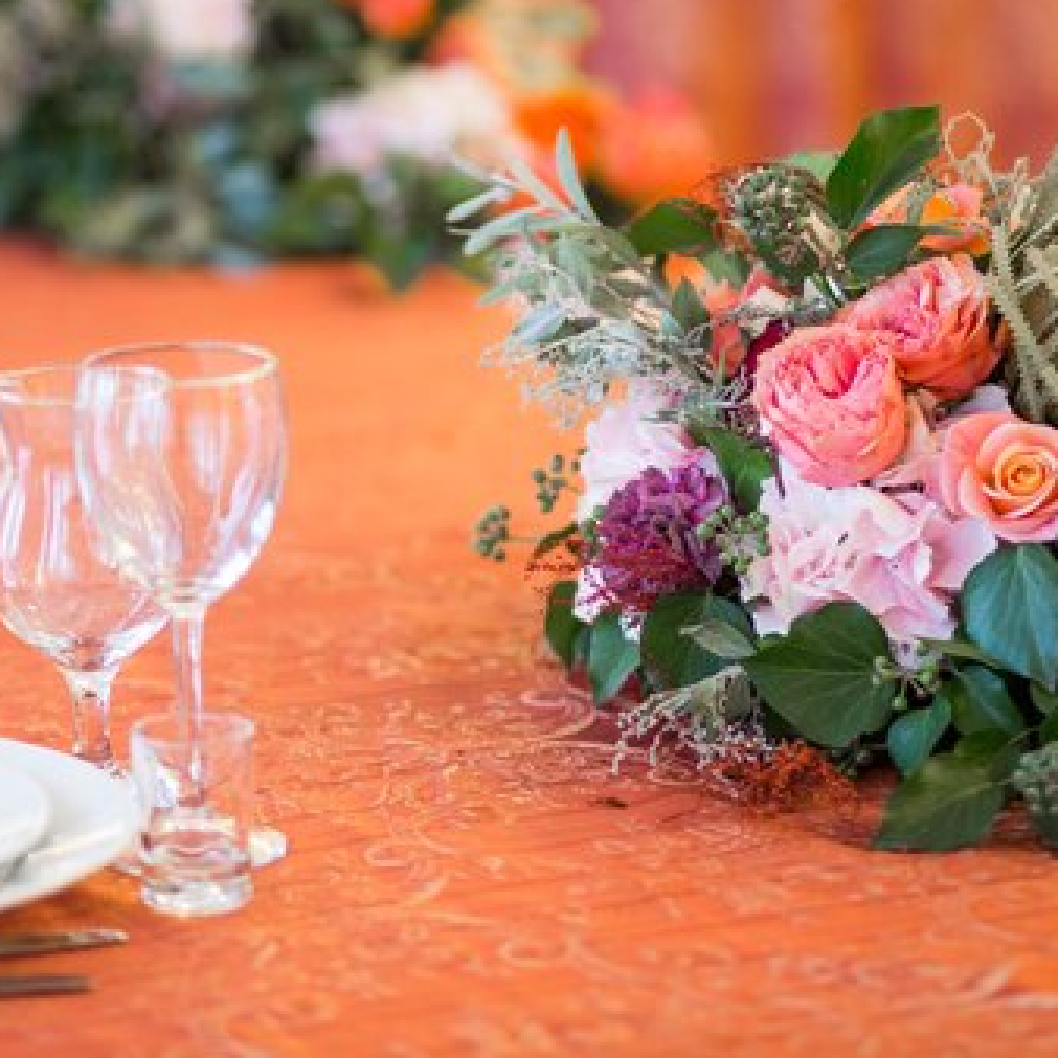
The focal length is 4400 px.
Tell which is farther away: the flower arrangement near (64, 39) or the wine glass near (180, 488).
The flower arrangement.

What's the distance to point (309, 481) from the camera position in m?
Around 2.17 m.

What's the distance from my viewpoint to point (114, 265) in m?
Around 2.84 m.

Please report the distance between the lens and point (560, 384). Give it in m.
Around 1.73 m.

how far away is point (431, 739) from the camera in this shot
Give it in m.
Around 1.72 m.

